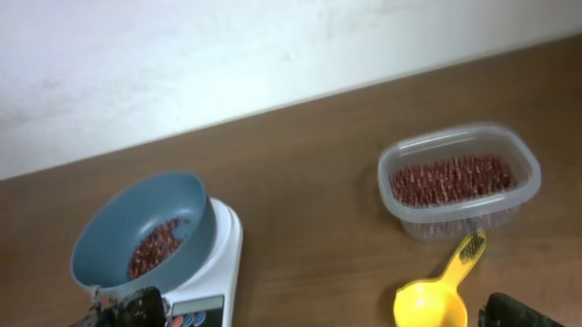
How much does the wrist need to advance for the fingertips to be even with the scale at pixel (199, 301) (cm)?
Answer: About 22.3 cm.
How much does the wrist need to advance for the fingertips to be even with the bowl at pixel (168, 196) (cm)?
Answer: About 34.2 cm.
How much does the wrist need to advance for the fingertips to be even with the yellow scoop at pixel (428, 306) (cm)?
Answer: About 17.2 cm.
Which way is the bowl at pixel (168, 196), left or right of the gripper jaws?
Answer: Left.
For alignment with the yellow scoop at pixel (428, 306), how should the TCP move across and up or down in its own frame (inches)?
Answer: 3.8 in to the right, 6.7 in down.
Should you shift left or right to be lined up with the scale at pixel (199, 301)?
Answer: Left.
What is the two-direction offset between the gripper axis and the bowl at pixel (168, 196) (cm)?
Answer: 22.3 cm to the left, 13.7 cm down.
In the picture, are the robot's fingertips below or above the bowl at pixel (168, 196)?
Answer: Below.
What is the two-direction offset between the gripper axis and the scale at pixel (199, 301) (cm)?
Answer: 14.9 cm to the left, 21.4 cm down.
